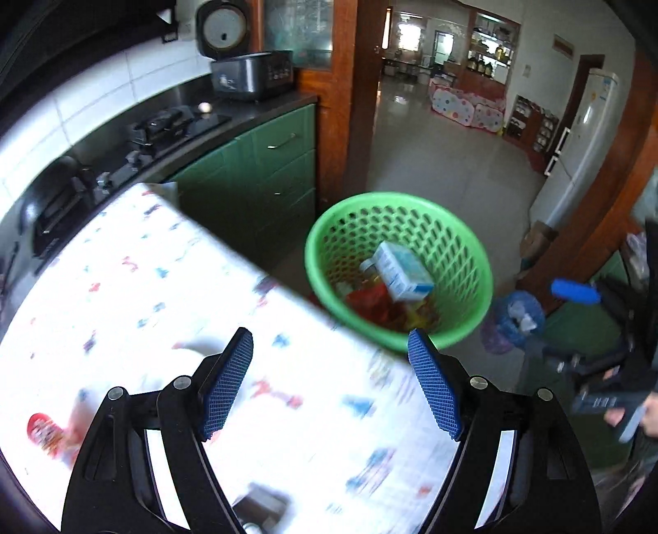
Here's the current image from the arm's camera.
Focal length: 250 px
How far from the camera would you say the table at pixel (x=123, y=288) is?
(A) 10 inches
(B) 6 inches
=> A
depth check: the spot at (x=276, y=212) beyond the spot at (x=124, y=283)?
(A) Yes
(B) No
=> A
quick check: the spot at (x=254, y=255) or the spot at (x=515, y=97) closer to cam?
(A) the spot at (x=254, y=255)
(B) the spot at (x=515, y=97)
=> A
